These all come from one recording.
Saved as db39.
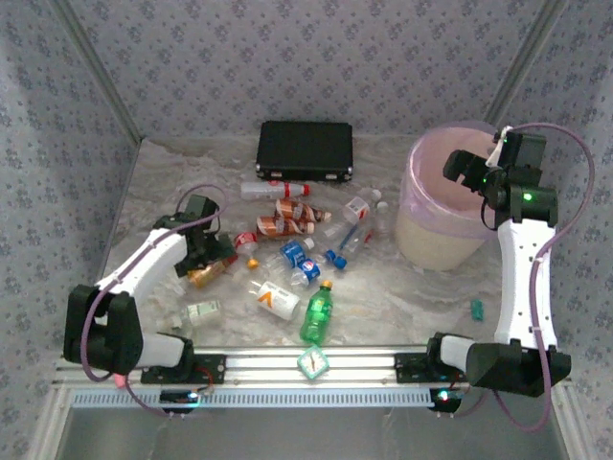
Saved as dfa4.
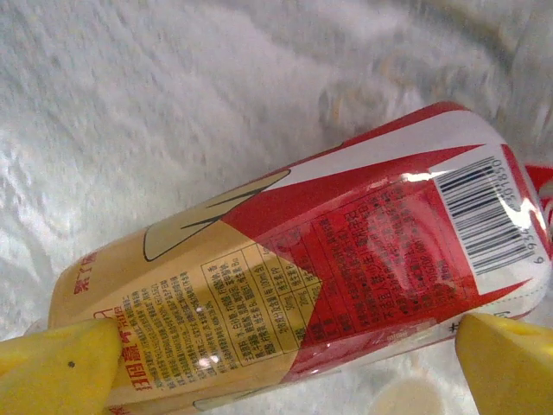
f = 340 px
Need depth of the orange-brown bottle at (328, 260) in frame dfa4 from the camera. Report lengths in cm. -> Roughly 8.6 cm.
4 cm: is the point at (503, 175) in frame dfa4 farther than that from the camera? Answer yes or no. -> Yes.
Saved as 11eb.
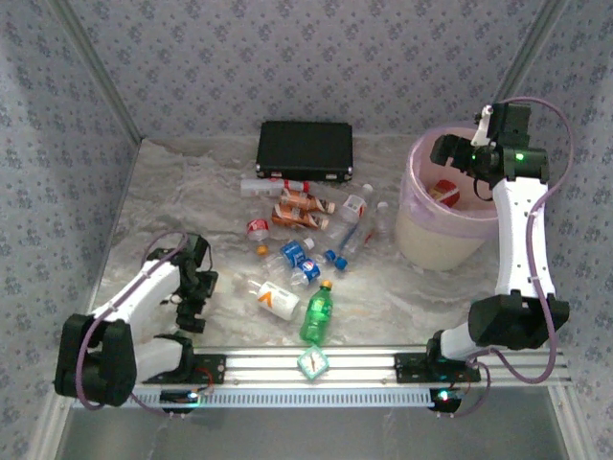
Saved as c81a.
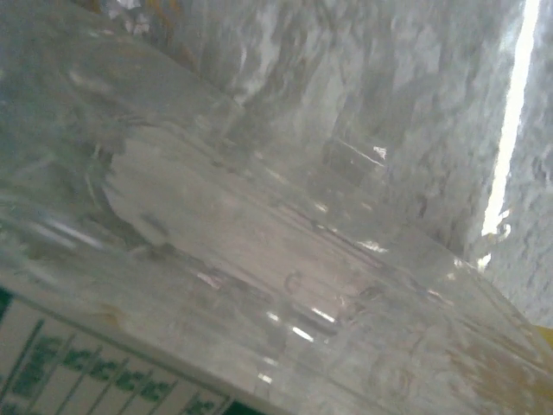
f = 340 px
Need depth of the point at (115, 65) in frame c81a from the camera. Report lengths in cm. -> Roughly 7.3 cm.
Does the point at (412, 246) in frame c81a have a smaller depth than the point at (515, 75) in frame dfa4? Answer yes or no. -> Yes.
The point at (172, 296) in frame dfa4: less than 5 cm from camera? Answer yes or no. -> No.
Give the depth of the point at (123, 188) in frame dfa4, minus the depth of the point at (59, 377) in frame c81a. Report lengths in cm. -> 7.8 cm.
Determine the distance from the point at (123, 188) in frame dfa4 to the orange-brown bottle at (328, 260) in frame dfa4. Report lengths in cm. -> Roughly 10.4 cm.
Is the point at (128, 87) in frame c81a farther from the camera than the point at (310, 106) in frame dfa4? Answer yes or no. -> No.
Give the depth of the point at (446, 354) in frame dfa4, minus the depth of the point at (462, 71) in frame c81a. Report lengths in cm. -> 9.7 cm.
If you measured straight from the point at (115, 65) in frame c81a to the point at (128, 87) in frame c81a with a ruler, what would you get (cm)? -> Roughly 0.5 cm.
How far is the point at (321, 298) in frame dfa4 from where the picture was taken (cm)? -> Roughly 8.6 cm.
